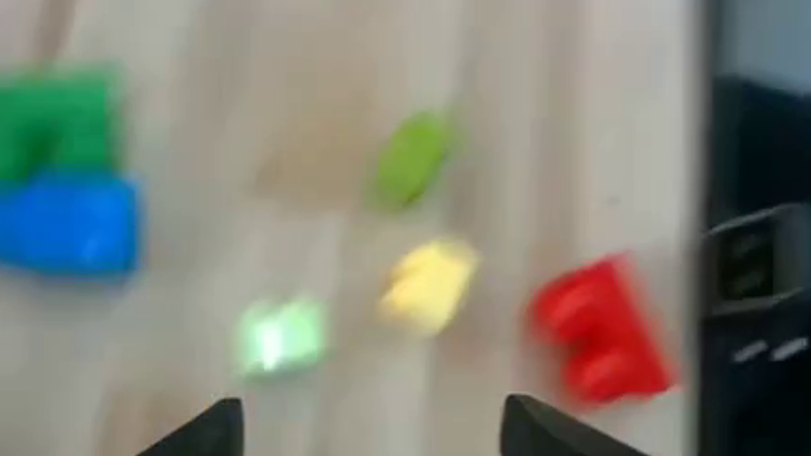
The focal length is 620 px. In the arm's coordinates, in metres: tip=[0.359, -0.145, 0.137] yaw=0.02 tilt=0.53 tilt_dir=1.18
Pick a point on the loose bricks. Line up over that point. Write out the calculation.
Loose bricks: pixel (282, 339)
Going straight down, the gripper lands at: (265, 407)
Offset right in the picture ≈ 0.003 m
Offset up in the picture ≈ 0.026 m
Picture right, in the arm's axes = (cos(yaw), sin(yaw)) = (cos(0.02), sin(0.02)) = (1.000, 0.020)
Picture up, in the arm's axes = (-sin(yaw), cos(yaw)) = (-0.020, 1.000)
Move = offset right × picture right + offset up × picture up = 0.003 × (1.000, 0.020) + 0.026 × (-0.020, 1.000) = (0.002, 0.026) m
Goal = tip + move = (0.359, -0.145) + (0.002, 0.026) = (0.361, -0.119) m
Length of the move = √(0.002² + 0.026²) = 0.026 m
Lined up already (within 0.02 m)? 0.026 ≥ 0.02, so no
